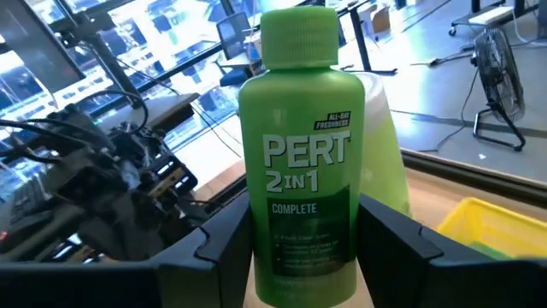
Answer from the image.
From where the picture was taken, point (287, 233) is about 3.3 inches away.
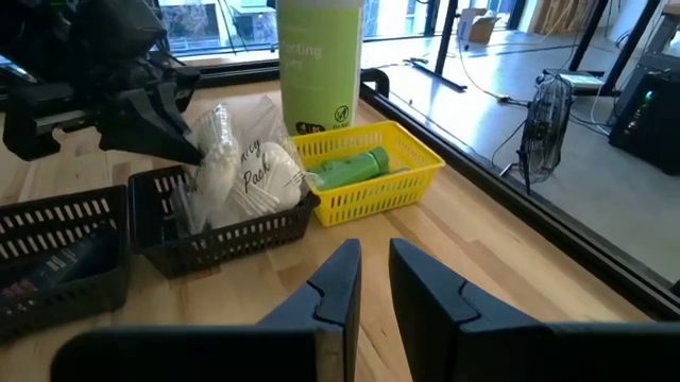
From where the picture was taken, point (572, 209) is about 72.3 inches away.
